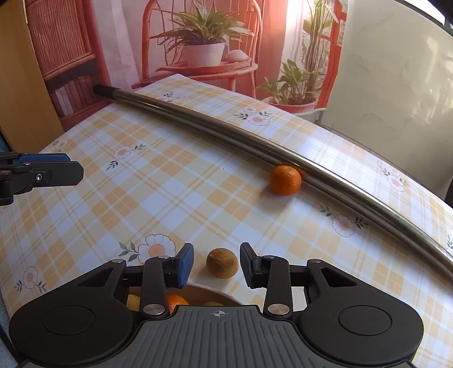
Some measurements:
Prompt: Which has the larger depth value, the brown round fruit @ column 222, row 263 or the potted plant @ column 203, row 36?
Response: potted plant

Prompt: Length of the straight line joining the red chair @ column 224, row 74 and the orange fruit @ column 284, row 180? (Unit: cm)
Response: 59.6

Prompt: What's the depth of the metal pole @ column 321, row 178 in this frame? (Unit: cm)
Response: 22.9

